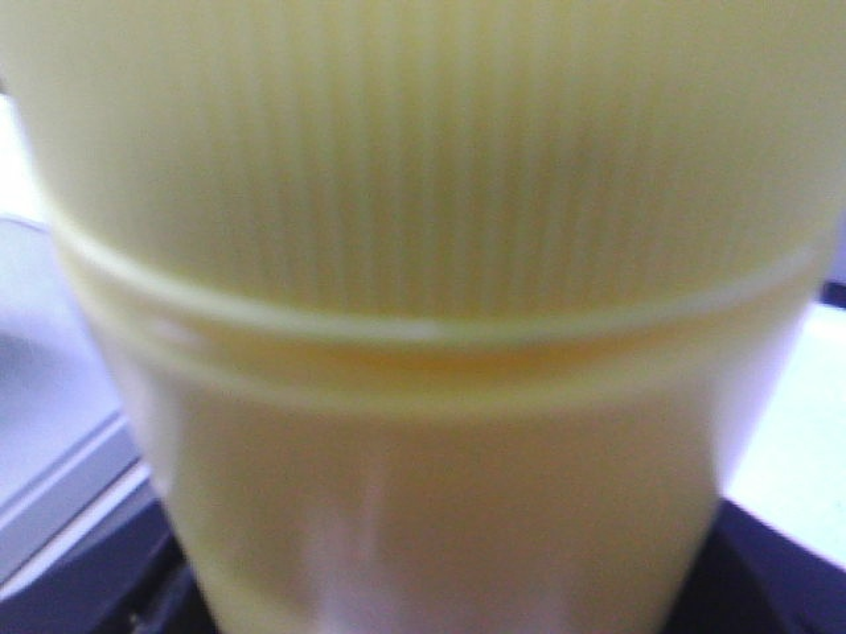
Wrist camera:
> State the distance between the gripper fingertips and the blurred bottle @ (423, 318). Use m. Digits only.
0.030
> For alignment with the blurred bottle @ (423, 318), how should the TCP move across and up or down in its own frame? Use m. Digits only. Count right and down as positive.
-0.002, -0.024
